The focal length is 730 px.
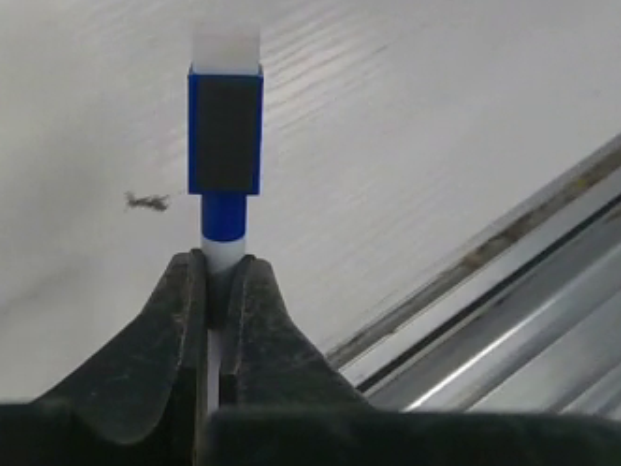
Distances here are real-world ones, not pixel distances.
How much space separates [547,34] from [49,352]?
189 millimetres

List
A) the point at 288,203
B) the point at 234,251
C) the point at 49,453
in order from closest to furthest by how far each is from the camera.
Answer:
the point at 49,453
the point at 234,251
the point at 288,203

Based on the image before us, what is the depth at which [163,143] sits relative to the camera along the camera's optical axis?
201mm

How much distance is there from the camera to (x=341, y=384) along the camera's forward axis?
8.2 cm

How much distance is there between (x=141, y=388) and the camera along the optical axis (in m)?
0.081

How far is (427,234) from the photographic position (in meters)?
0.249

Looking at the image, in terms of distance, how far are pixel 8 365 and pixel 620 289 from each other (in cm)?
22.7

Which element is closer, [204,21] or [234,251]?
[234,251]

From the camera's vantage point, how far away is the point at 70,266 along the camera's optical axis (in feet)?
0.648

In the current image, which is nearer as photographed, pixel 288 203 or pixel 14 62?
pixel 14 62

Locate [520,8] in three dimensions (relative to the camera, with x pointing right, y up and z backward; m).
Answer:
(0.069, 0.074, -0.243)

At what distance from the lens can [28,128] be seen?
7.23 inches

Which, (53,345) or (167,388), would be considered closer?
(167,388)

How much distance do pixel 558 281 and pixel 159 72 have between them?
0.172 meters

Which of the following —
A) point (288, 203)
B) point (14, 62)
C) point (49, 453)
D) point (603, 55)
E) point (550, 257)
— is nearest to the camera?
point (49, 453)

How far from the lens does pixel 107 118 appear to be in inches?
7.56

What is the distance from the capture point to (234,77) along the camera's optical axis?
0.124 meters

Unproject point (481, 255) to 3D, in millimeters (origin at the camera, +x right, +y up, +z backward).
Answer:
(61, -8, -270)

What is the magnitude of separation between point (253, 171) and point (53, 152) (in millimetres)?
81

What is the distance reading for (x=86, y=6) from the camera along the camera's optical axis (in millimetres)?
183

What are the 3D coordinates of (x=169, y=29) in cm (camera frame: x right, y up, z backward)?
(-3.8, 5.5, -19.4)

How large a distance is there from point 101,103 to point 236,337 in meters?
0.113

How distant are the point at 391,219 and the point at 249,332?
0.146 meters
